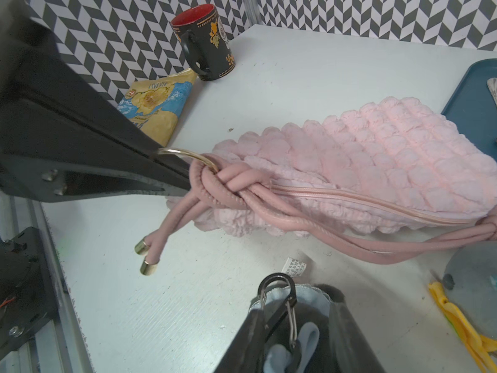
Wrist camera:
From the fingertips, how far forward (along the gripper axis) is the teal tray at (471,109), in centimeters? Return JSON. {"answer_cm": 24.9}
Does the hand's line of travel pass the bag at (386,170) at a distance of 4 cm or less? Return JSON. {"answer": false}
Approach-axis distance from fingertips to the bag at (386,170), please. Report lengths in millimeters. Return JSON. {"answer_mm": 112}
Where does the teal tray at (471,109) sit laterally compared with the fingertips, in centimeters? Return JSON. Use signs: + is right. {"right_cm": 26.6}
